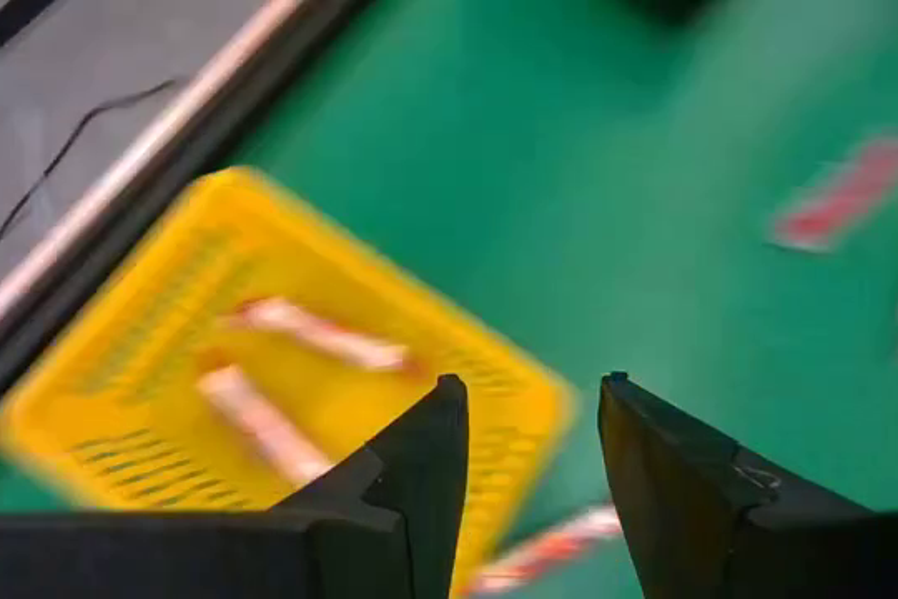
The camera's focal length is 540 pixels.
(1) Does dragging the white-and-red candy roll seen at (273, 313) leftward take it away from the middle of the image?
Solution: yes
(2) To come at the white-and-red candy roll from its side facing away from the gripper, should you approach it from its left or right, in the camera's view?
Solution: left
